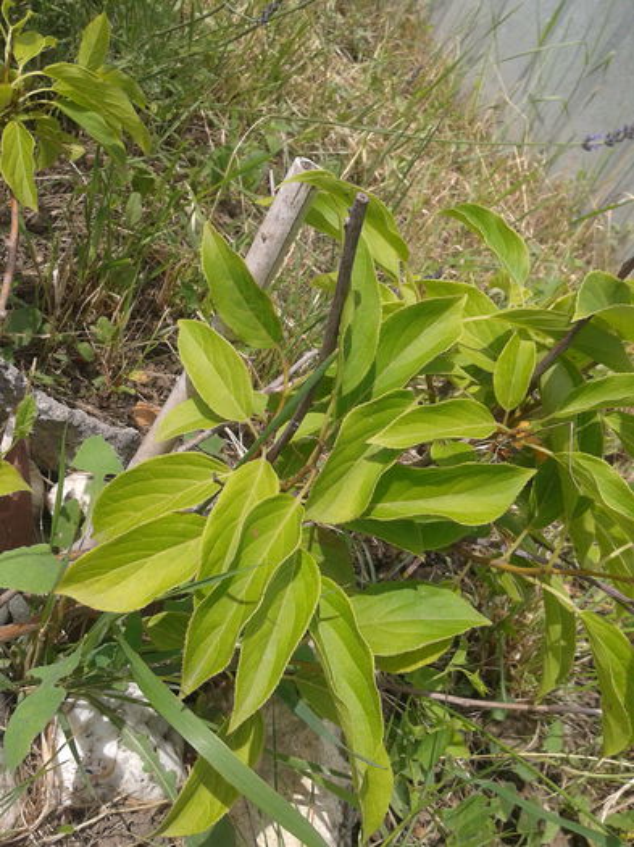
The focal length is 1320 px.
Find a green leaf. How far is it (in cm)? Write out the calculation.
Position in the image: (354, 700)
Opposite edges: (328, 581), (379, 823)
Apparent size = √((379 − 328)² + (823 − 581)²) = 247 px
True size ≈ 12.4 cm
Depth = focal length × true size ÷ apparent size = 1320 × 12.4 ÷ 247 = 66.3 cm
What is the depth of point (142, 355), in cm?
100.6
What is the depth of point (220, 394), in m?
0.74
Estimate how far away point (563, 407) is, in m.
0.71
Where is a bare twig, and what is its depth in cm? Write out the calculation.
Position in the image: (262, 275)
Opposite edges: (133, 465), (313, 165)
Apparent size = √((313 − 133)² + (465 − 165)²) = 350 px
True size ≈ 20.8 cm
Depth = focal length × true size ÷ apparent size = 1320 × 20.8 ÷ 350 = 78.4 cm
